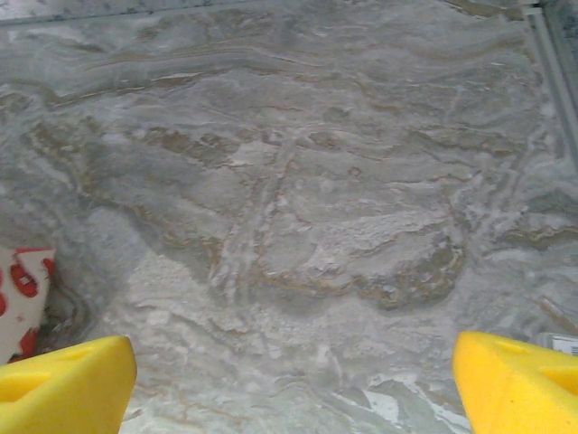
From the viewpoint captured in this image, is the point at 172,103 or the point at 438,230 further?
the point at 172,103

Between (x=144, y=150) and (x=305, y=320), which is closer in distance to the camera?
(x=305, y=320)

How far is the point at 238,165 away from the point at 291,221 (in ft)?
0.304

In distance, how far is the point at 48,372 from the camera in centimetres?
7.0

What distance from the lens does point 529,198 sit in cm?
36.7

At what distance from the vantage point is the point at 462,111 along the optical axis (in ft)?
1.333

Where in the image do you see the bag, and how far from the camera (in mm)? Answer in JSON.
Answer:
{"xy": [18, 289], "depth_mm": 306}

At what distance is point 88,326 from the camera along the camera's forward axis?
0.364 meters

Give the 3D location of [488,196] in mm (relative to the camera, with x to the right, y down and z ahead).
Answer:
(210, -22, 371)

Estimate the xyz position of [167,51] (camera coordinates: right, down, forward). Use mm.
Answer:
(-166, -224, 475)

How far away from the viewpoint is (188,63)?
1.524 feet

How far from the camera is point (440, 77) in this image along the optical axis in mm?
424

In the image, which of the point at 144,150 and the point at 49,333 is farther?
the point at 144,150

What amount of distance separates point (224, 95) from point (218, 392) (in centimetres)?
33.9

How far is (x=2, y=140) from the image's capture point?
451 mm

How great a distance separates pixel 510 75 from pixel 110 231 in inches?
19.76

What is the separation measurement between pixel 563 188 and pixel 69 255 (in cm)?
53.9

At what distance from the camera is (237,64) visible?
1.499ft
